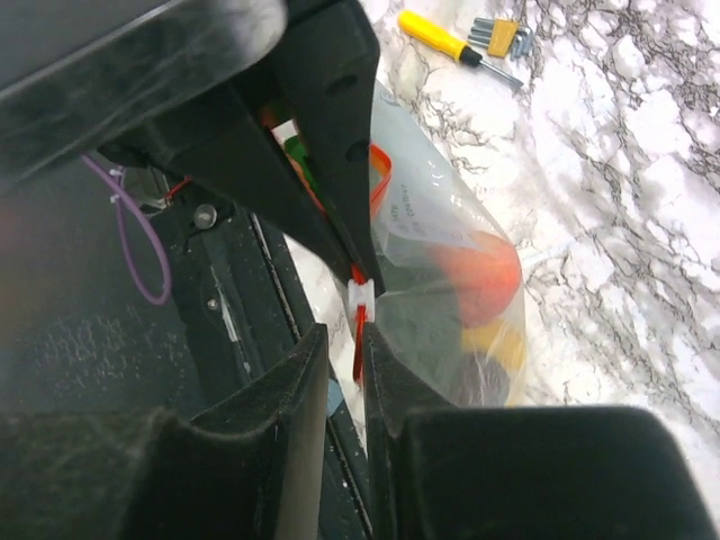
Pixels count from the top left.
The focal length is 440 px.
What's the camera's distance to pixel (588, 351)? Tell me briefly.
Maybe 375 mm.

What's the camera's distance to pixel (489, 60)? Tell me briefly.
Maybe 425 mm.

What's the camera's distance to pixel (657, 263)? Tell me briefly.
Maybe 365 mm.

